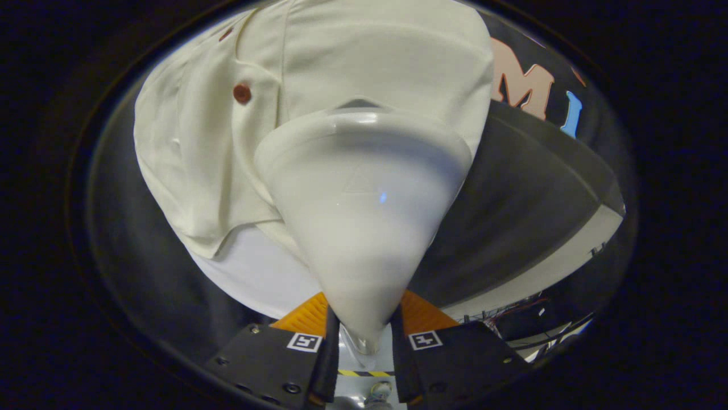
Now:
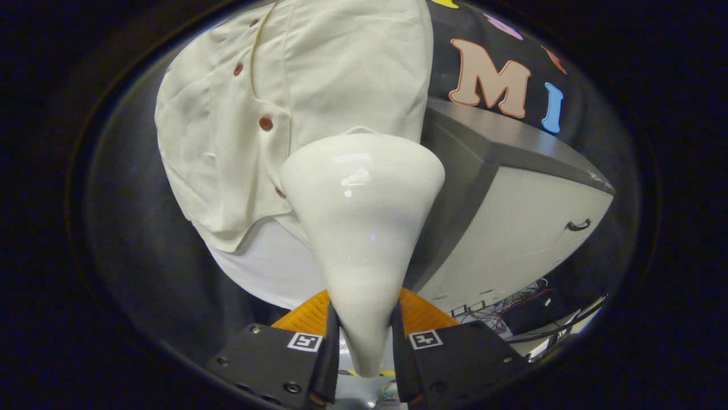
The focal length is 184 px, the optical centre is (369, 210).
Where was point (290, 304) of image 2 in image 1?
[276, 314]
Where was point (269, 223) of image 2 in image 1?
[248, 229]
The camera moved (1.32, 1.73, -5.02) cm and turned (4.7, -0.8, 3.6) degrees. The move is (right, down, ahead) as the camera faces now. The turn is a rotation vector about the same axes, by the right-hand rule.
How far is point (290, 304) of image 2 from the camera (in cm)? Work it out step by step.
Match in image 1: (276, 314)
Lens distortion: too large to triangulate
Depth ~ 21.8 cm
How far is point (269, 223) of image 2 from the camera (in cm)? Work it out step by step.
Match in image 1: (248, 229)
Lens distortion: too large to triangulate
Depth ~ 16.2 cm
